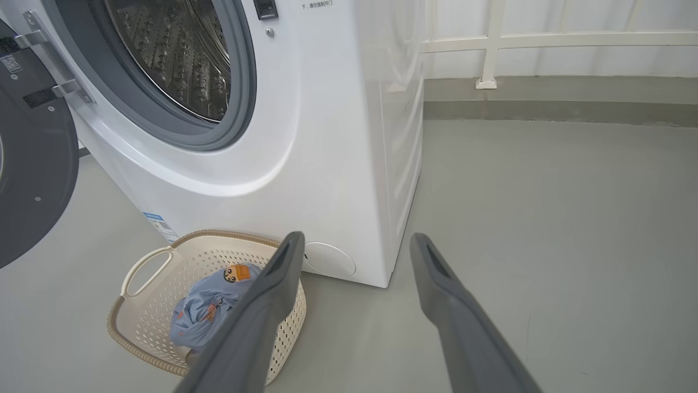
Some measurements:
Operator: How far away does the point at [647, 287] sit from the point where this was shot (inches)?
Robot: about 16.3 in
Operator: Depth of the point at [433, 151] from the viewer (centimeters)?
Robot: about 82.5 cm
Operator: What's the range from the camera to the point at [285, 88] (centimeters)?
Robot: about 30.0 cm
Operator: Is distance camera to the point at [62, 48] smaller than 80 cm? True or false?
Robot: true
